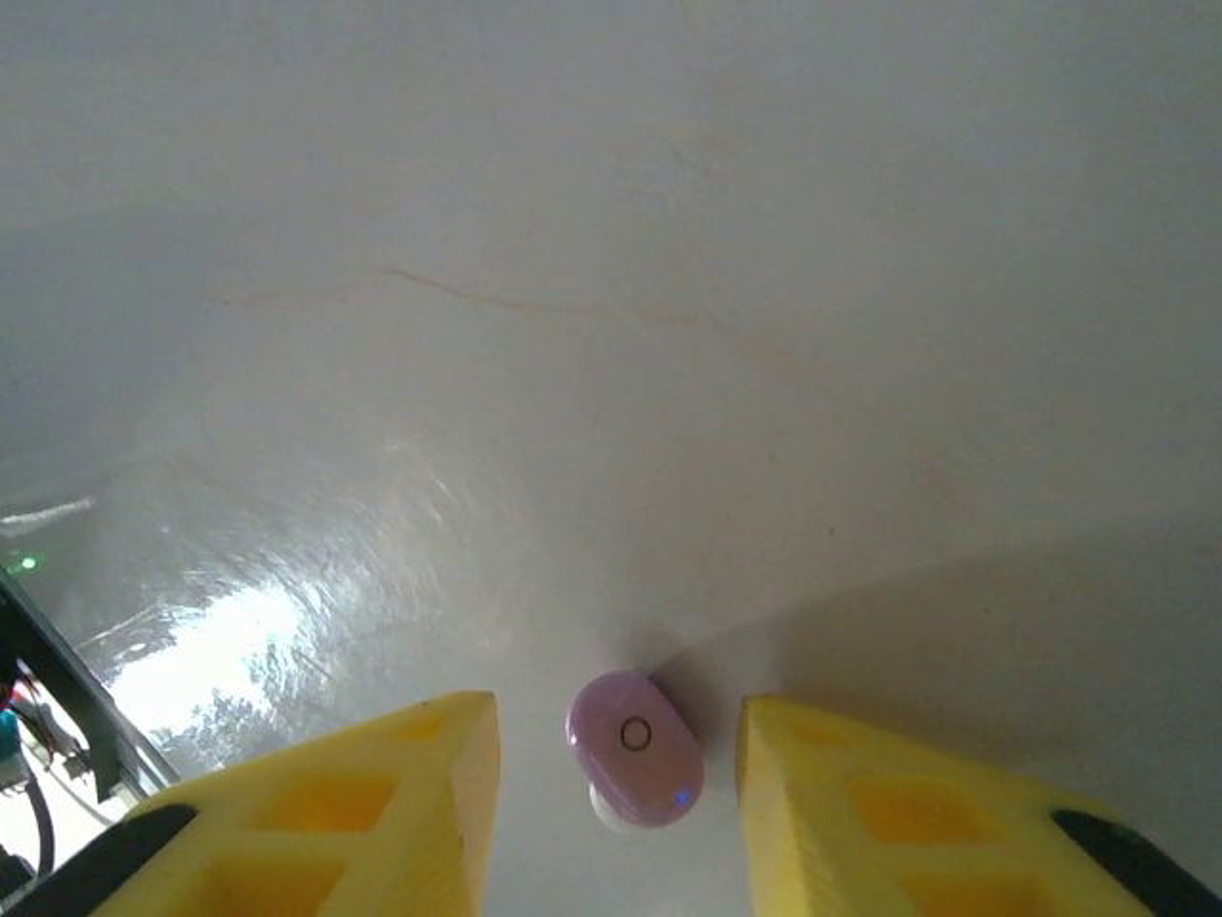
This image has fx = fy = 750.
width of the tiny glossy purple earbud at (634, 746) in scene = 1.4cm
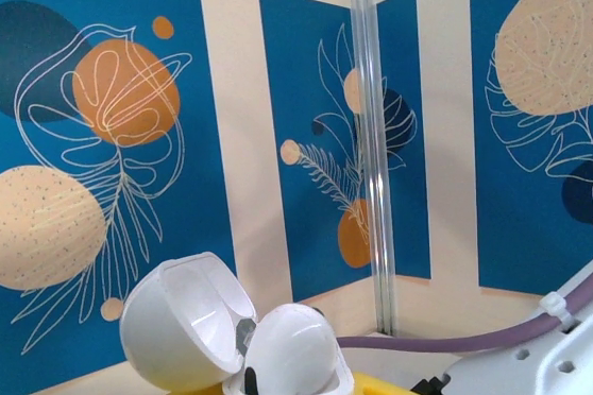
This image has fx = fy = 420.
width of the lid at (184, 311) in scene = 2.0cm
